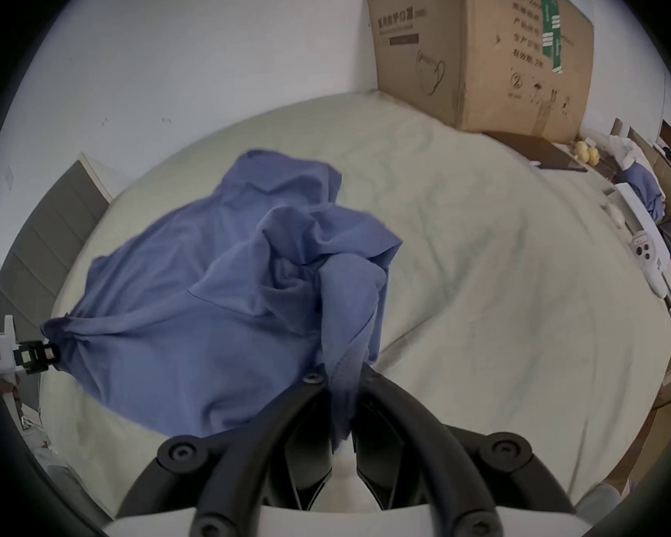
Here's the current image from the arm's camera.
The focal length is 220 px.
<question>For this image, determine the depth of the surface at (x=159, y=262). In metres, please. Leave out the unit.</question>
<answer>0.235</answer>
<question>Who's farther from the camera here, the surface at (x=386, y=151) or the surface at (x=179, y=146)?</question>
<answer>surface at (x=179, y=146)</answer>
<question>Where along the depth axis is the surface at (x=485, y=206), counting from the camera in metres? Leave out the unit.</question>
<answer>0.209</answer>
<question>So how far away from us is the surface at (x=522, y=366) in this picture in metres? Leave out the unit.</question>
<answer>0.114</answer>
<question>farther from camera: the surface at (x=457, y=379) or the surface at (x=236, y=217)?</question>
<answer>surface at (x=236, y=217)</answer>
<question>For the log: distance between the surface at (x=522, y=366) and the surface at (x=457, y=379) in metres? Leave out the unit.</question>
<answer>0.058</answer>
